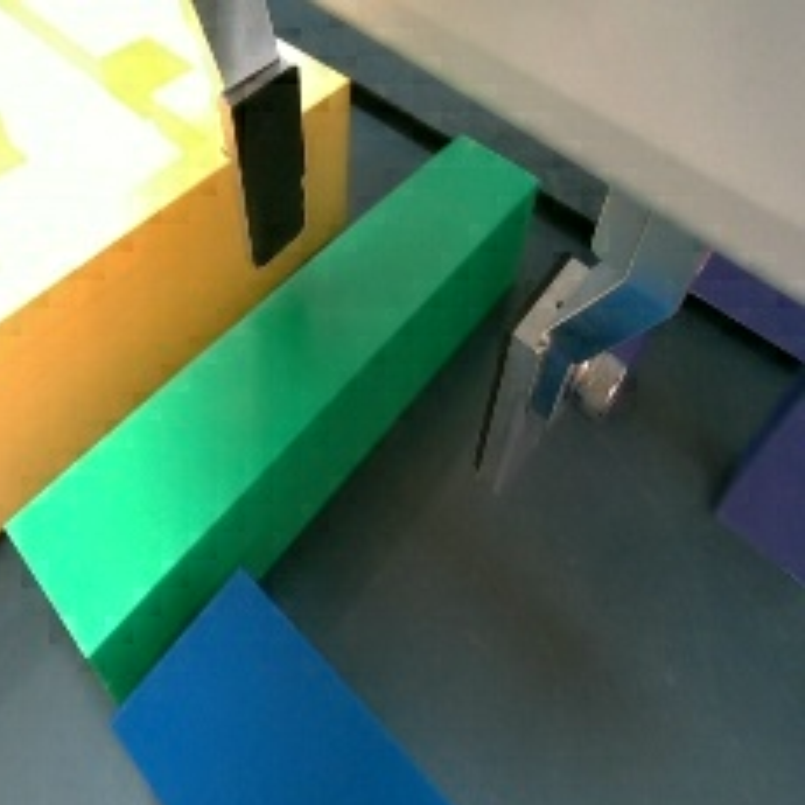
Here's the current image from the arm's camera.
<question>Length of the green bar? A rough figure will do. Don't use digits.</question>
<answer>nineteen centimetres</answer>
<question>How far does the camera sit from the green bar? A rough figure will do. Don't use digits.</question>
<answer>fourteen centimetres</answer>
<question>Give me the range from the camera to the yellow board. A rough figure will do. Don't use digits.</question>
<answer>sixteen centimetres</answer>
